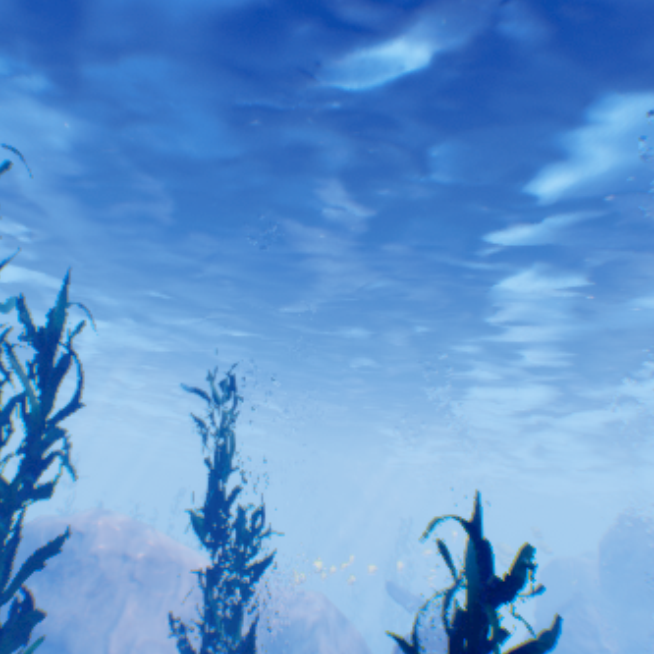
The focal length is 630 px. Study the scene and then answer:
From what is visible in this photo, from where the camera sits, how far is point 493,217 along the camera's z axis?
13.6 m

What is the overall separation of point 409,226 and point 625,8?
6.60 metres

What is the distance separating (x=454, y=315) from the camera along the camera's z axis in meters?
19.4

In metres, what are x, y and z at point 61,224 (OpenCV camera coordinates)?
(-7.05, -2.70, 16.16)

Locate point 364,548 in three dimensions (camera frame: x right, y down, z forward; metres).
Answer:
(3.03, 19.12, 54.33)

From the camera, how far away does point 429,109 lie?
1048cm

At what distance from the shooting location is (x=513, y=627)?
196 ft

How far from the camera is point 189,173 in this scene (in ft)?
43.0

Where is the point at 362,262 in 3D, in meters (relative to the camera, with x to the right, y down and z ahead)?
(0.86, -1.68, 16.47)

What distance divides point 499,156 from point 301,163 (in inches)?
145

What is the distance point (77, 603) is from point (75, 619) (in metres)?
0.39

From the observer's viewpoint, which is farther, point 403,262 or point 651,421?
point 651,421

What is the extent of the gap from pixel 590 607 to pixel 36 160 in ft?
77.1

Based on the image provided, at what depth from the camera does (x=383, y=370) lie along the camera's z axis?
87.1 feet

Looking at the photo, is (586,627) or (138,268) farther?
(586,627)

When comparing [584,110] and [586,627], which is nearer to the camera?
[584,110]

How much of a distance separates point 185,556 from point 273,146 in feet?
40.0

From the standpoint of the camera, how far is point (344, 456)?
186ft

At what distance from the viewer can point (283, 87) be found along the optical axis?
10.3m

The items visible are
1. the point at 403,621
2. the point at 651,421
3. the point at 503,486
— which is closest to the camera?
the point at 651,421

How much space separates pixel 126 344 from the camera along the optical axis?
2747cm

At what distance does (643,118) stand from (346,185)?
5.28 m

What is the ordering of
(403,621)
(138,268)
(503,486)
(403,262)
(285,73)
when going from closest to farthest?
(285,73), (403,262), (138,268), (403,621), (503,486)
